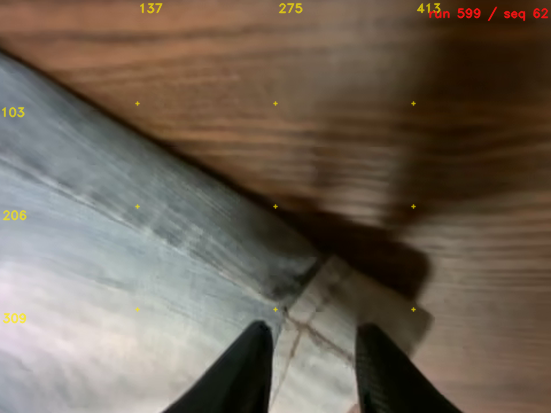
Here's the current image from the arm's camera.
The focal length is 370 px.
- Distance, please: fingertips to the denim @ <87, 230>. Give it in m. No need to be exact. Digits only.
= 0.10
